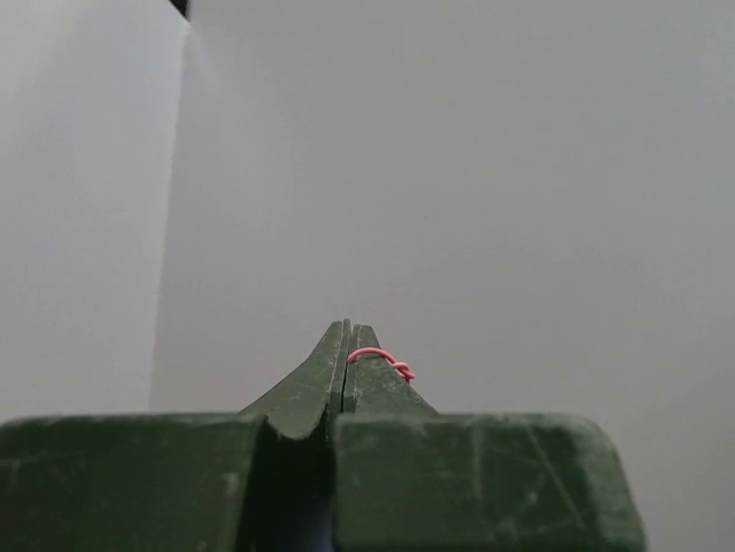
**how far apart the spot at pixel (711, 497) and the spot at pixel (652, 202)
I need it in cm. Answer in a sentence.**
From the spot at pixel (711, 497) to the spot at pixel (652, 202) it is 47.4 centimeters.

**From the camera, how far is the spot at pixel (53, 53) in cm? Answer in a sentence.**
Looking through the camera, the spot at pixel (53, 53) is about 43.6 centimeters away.

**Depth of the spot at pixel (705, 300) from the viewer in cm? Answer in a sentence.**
The z-distance from the camera to the spot at pixel (705, 300) is 65.9 centimeters.

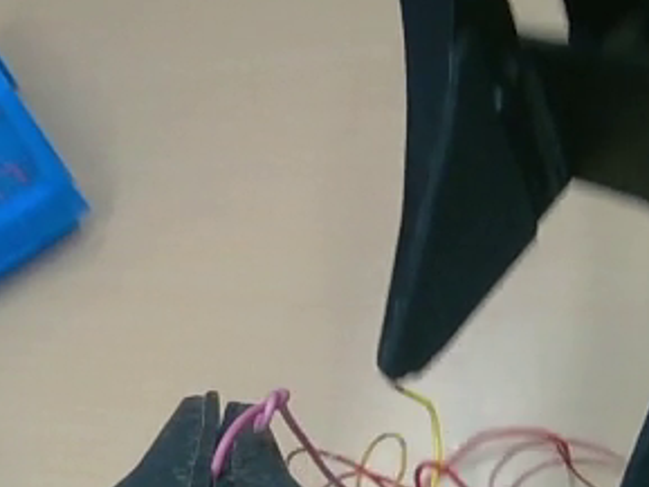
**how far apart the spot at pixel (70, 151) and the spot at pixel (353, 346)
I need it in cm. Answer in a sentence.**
From the spot at pixel (70, 151) to the spot at pixel (353, 346) it is 28.6 centimeters.

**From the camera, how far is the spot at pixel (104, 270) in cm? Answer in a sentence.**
Looking through the camera, the spot at pixel (104, 270) is about 57.6 centimeters away.

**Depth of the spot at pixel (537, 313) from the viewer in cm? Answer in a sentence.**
The z-distance from the camera to the spot at pixel (537, 313) is 48.7 centimeters.

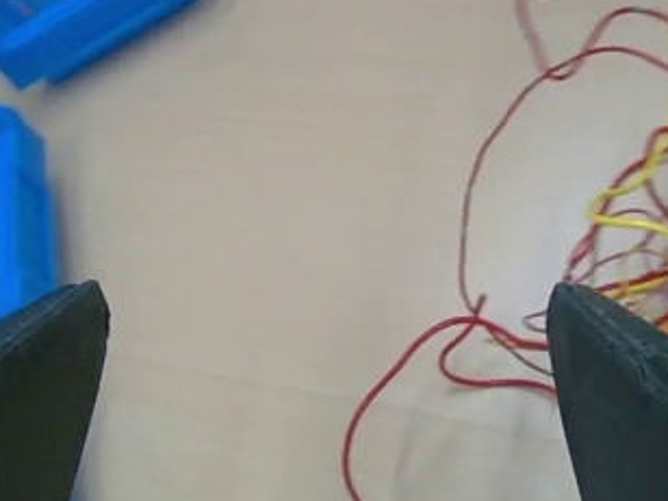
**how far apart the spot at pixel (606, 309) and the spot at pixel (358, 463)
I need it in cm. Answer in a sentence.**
From the spot at pixel (606, 309) to the spot at pixel (358, 463) it is 27.4 centimeters.

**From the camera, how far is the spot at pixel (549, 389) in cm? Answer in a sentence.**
Looking through the camera, the spot at pixel (549, 389) is about 37.1 centimeters away.

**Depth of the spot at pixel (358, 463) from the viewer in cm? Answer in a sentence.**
The z-distance from the camera to the spot at pixel (358, 463) is 38.3 centimeters.

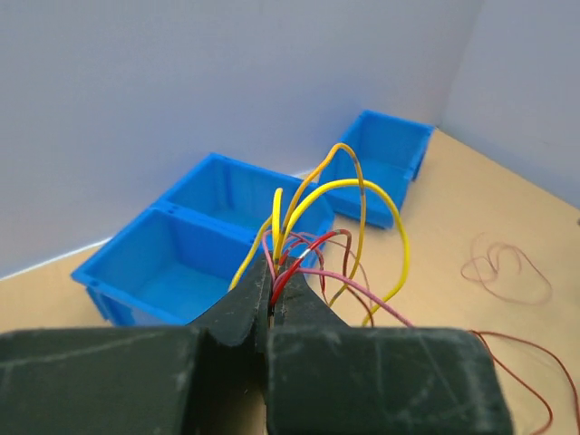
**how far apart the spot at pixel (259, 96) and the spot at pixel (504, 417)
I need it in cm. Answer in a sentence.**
From the spot at pixel (259, 96) to the spot at pixel (504, 417) it is 63.2 centimeters.

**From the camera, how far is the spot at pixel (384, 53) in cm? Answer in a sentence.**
Looking through the camera, the spot at pixel (384, 53) is about 70.6 centimeters away.

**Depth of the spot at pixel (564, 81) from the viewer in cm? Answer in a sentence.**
The z-distance from the camera to the spot at pixel (564, 81) is 68.3 centimeters.

